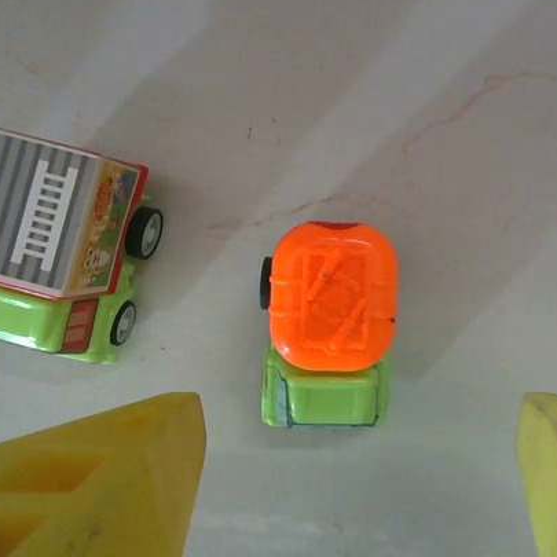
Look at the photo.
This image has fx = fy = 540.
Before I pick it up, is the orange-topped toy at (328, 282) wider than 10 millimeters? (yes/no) Yes
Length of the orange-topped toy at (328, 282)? Approx. 41 millimeters
